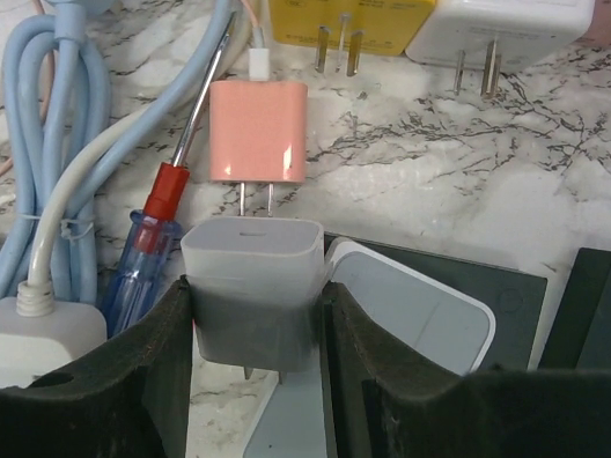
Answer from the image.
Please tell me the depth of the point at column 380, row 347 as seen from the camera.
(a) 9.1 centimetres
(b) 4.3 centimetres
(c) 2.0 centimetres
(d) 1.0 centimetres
a
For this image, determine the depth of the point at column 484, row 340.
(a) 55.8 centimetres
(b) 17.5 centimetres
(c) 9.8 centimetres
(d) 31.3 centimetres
b
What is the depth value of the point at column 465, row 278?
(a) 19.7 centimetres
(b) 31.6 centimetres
a
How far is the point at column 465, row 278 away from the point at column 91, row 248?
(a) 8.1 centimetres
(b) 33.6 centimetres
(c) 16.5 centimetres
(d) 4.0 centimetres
c
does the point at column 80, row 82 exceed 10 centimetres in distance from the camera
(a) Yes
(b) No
a
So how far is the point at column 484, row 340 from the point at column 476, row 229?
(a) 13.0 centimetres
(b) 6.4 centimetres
b
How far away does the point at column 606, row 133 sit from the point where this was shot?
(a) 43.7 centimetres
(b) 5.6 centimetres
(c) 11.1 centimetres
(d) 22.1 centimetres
d
